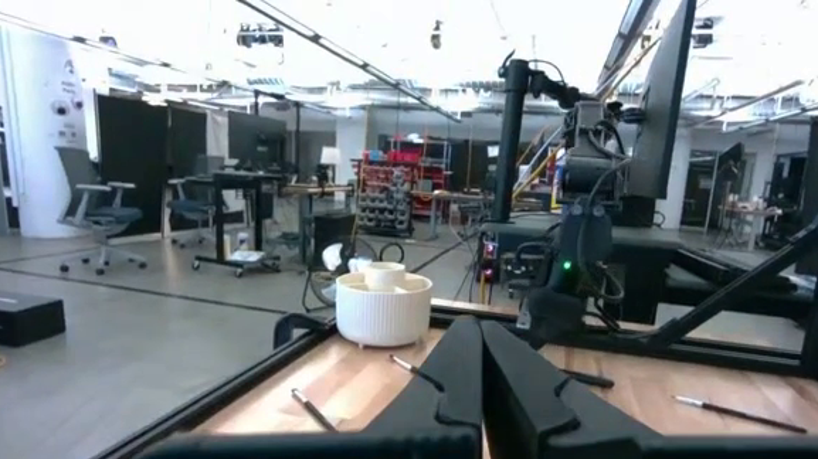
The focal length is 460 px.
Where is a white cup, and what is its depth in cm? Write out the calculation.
Pixel: (386, 274)
Edge pixels: (365, 276), (404, 276)
Apparent span = 404 − 365 = 39 px
Physical span ≈ 5.2 cm
Depth = focal length × physical span ÷ apparent span = 460 × 5.2 ÷ 39 = 61.3 cm
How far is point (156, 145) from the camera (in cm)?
394.0
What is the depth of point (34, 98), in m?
3.81
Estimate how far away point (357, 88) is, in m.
4.46
